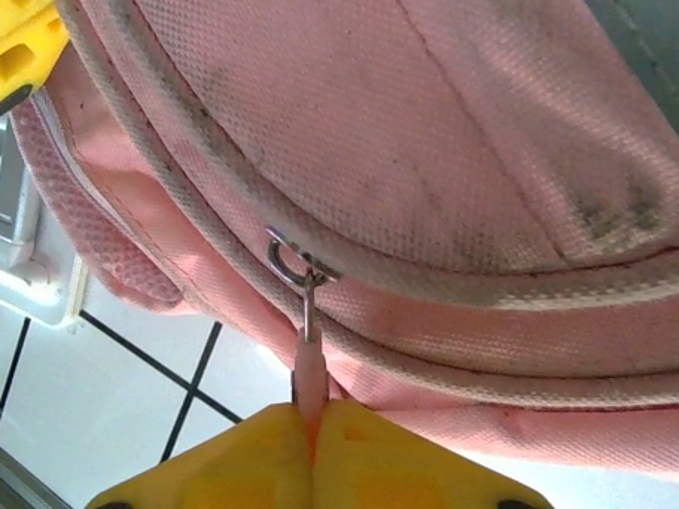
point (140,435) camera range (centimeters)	27.5
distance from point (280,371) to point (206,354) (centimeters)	3.6
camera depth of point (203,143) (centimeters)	11.6
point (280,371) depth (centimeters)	24.4
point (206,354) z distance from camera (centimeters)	25.6
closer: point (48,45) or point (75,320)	point (48,45)
